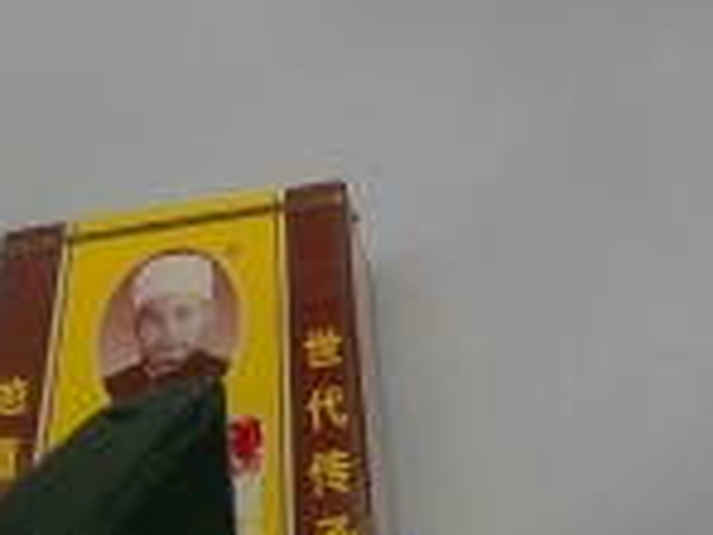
<question>what is distance of the spot at pixel <2, 320> to the camera
Roughly is fine. Say it as you would aloud.</question>
<answer>one hundred seventy-three millimetres</answer>
<question>Quick one: depth of the spot at pixel <301, 445>? Roughly is fine. Say it as you would aloud.</question>
<answer>one hundred forty-nine millimetres</answer>
<question>Which of the spot at pixel <556, 228> and the spot at pixel <619, 45> is the camera farther from?</question>
<answer>the spot at pixel <619, 45></answer>
<question>What's the depth of the spot at pixel <633, 441> in this frame? Roughly is fine. Say it as you would aloud.</question>
<answer>one hundred sixty-five millimetres</answer>
<question>depth of the spot at pixel <633, 190>
Roughly is fine. Say it as you would aloud.</question>
<answer>two hundred millimetres</answer>
<question>How distant is the spot at pixel <643, 363> from the spot at pixel <633, 441>? Roughly is fine. Say it as you would aloud.</question>
<answer>fifteen millimetres</answer>
<question>How far does the camera sit from the spot at pixel <643, 363>? Roughly is fine. Say it as you would aloud.</question>
<answer>one hundred seventy-four millimetres</answer>
